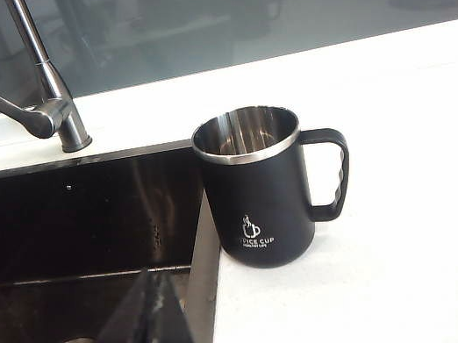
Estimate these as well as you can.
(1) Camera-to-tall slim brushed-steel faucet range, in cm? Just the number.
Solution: 56.4
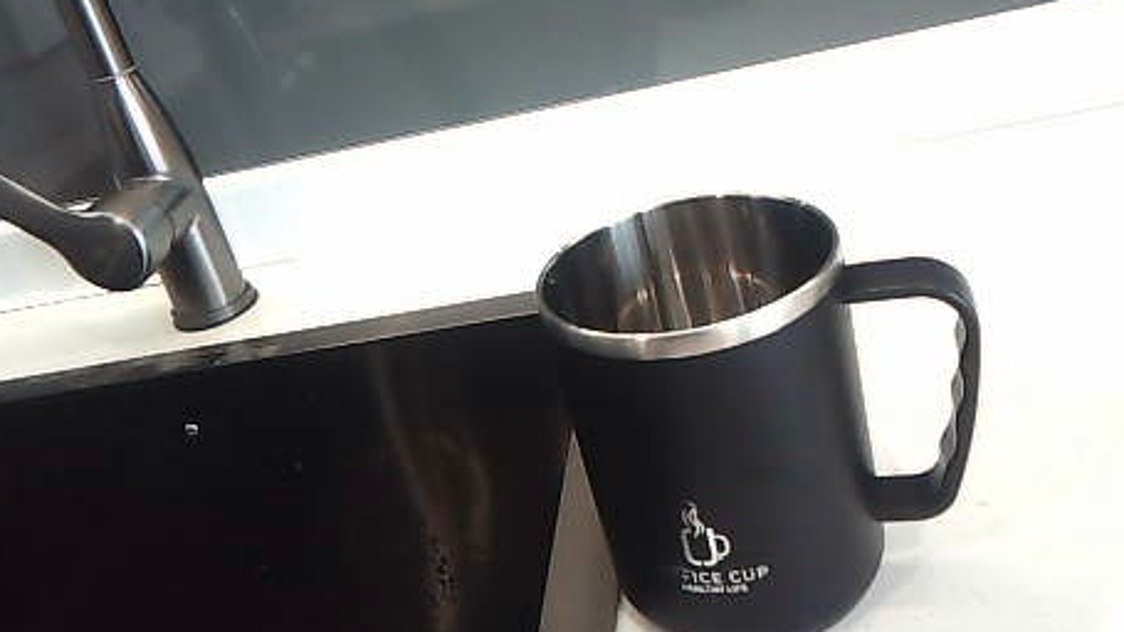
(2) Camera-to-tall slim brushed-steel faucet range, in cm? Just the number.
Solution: 56.1
